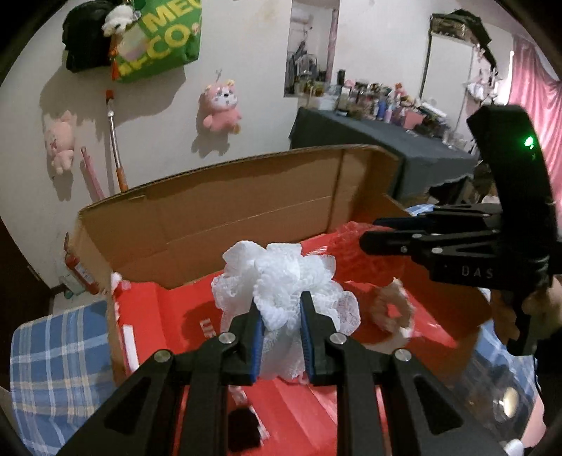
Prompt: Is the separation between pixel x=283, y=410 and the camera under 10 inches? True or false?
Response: True.

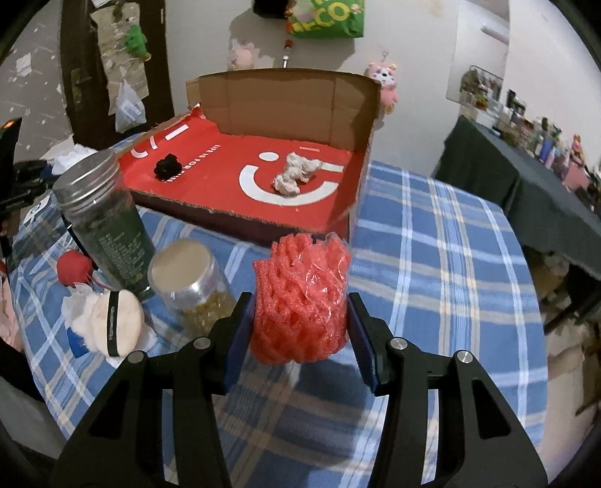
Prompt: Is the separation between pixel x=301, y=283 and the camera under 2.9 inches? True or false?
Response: False.

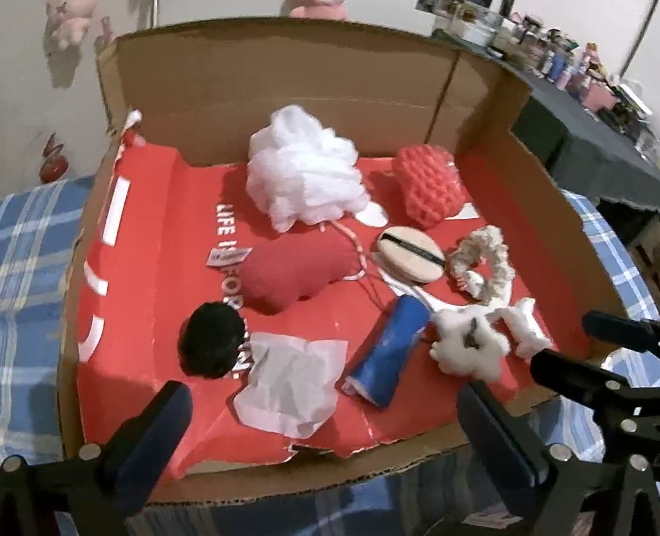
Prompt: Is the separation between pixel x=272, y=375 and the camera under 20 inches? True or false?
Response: True.

